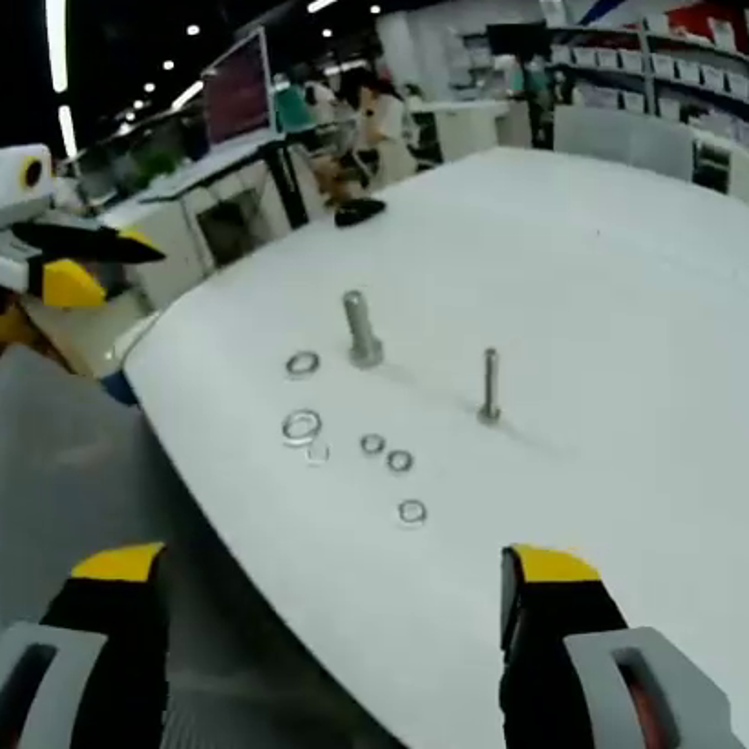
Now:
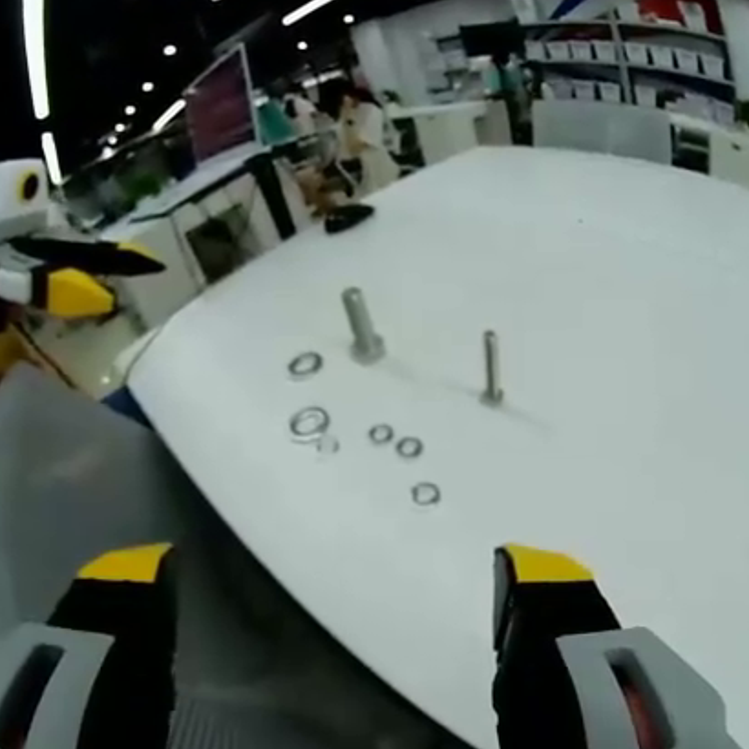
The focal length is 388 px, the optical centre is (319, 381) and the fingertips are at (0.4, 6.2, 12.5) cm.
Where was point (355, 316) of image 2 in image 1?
[354, 320]
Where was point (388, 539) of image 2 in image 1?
[372, 556]
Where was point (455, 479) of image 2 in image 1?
[445, 497]
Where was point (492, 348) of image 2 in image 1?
[492, 365]
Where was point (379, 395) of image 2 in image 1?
[374, 402]
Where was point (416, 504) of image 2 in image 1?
[402, 522]
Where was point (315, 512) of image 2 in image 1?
[301, 521]
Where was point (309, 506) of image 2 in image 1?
[296, 515]
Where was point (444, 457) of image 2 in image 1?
[435, 475]
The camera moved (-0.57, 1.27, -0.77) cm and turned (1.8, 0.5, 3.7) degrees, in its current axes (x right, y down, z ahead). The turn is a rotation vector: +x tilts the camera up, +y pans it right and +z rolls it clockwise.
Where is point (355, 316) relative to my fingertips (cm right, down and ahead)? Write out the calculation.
In image 1: (354, 320)
Lens distortion: small
Corrected for the turn = (354, 320) rotated by (-1.8, -0.5, -3.7) degrees = (347, 330)
Shift in y = 330 − 316 = 14 px
Pixels from centre = 330 − 381 = -51 px
Depth = (focal length × move down − pixels from centre × move ahead) ÷ shift = (388 × 1.27 − (-51) × (-0.77)) ÷ 14 = (492.76 − 39.27) ÷ 14 = 453.49 ÷ 14 = 32.4 cm
Right of the camera = (x − centre x) × depth ÷ focal length = (355 − 319) × 32.4 ÷ 388 = 3.0 cm
Down from the camera = (y − centre y) × depth ÷ focal length = (316 − 381) × 32.4 ÷ 388 = -5.4 cm
Offset = (right, down, depth) − fingertips = (3.0, -5.4, 32.4) − (0.4, 6.2, 12.5) = (2.6, -11.6, 19.9) cm
Between the fingers? no
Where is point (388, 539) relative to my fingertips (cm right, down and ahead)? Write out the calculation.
In image 1: (372, 556)
Lens distortion: small
Corrected for the turn = (372, 556) rotated by (-1.8, -0.5, -3.7) degrees = (381, 567)
Shift in y = 567 − 539 = 28 px
Pixels from centre = 567 − 381 = 186 px
Depth = (focal length × move down − pixels from centre × move ahead) ÷ shift = (388 × 1.27 − 186 × (-0.77)) ÷ 28 = (492.76 − (-143.22)) ÷ 28 = 635.98 ÷ 28 = 22.7 cm
Right of the camera ≈ 4.3 cm
Down from the camera ≈ 10.0 cm
Offset = (right, down, depth) − fingertips = (4.3, 10.0, 22.7) − (0.4, 6.2, 12.5) = (3.9, 3.8, 10.2) cm
Between the fingers? no
